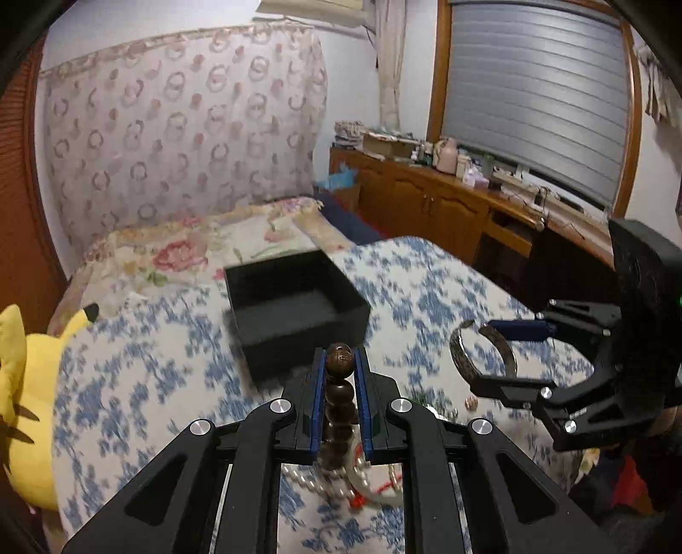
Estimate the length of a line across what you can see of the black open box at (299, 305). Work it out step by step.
True span ≈ 14.8 cm
Edge pixels: (234, 330), (353, 285)
Span in pixels = √((353 − 234)² + (330 − 285)²) = 127 px
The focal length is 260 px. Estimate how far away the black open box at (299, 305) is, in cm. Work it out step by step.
Distance = focal length × true span / span in pixels = 260 × 14.8 / 127 = 30.3 cm
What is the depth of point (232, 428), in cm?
7.3
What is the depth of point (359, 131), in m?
1.821
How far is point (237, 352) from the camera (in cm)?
26.4
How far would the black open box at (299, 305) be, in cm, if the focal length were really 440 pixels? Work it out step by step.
Distance = focal length × true span / span in pixels = 440 × 14.8 / 127 = 51.3 cm
